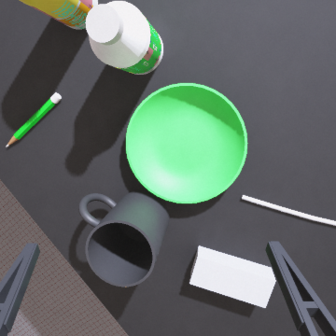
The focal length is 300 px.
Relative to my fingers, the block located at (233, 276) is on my right.
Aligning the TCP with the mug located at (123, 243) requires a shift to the left.
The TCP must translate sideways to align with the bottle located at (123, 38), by 0.025 m to the left.
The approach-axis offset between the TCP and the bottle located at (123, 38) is 0.199 m.
